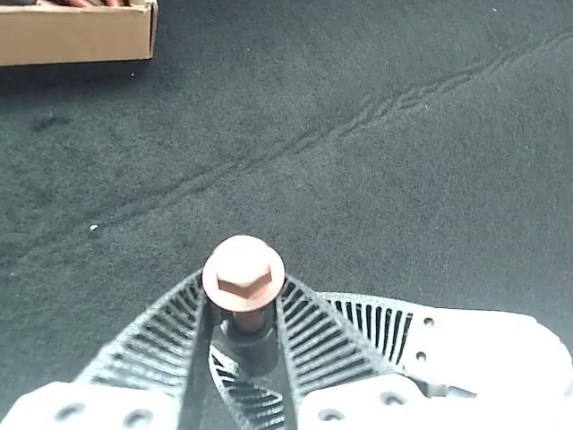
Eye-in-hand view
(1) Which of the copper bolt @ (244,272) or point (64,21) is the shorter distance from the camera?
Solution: The copper bolt @ (244,272).
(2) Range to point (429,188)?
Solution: 11.2 inches.
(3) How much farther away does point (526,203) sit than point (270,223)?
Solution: 3.0 inches.
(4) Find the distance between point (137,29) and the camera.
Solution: 9.1 inches.
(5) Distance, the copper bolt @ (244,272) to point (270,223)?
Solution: 5.2 inches.
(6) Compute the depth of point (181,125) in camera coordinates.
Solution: 9.4 inches.
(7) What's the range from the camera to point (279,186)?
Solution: 9.7 inches.
